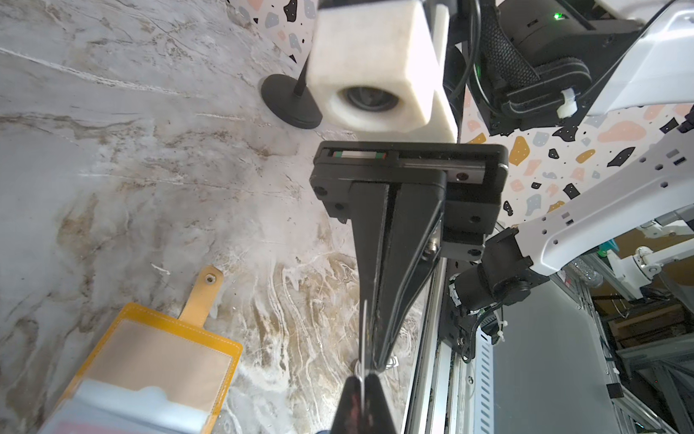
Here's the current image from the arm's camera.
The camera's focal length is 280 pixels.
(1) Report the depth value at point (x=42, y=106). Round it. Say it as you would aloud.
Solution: Thirty-one centimetres.
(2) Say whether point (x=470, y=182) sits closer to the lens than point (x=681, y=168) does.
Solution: Yes.
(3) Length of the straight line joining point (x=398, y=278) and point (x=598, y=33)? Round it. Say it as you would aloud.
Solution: Twenty centimetres.
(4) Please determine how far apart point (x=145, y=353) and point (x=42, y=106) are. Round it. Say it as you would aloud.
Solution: Twenty-six centimetres.
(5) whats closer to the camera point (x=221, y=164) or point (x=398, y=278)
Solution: Point (x=398, y=278).
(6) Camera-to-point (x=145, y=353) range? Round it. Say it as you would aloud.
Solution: Twenty-four centimetres.
